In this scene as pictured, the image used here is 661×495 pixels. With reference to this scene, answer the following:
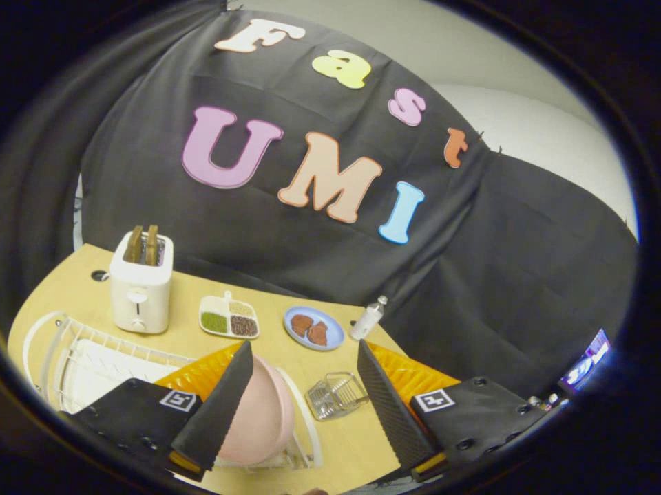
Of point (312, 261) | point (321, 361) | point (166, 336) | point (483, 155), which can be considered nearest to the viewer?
point (166, 336)

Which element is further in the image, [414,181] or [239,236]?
[414,181]

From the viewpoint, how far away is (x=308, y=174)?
2.843 feet

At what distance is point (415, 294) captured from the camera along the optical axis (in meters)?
1.38

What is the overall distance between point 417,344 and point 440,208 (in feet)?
3.06

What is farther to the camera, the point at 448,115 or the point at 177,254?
the point at 448,115

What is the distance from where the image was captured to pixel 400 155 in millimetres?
1007

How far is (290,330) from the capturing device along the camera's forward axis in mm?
619

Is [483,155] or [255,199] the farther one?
[483,155]

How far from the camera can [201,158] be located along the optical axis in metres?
0.67

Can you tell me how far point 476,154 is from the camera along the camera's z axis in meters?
1.18

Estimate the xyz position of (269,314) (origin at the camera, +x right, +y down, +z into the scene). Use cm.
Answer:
(-19.7, 25.1, 68.8)

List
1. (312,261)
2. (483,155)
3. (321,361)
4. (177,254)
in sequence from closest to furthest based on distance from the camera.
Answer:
(321,361)
(177,254)
(312,261)
(483,155)

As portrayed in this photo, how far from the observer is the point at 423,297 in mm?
1317

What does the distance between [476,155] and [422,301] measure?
119.6 cm

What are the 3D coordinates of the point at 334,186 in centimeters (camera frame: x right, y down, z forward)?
(1.9, -29.9, 93.6)

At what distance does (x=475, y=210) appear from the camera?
1256mm

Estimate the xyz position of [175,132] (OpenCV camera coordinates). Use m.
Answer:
(-0.548, -0.499, 0.575)

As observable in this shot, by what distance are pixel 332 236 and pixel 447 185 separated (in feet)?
2.69

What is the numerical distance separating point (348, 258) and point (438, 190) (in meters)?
0.72

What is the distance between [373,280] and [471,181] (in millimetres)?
1013

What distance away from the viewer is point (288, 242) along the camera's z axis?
947mm

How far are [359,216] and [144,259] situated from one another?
878 mm
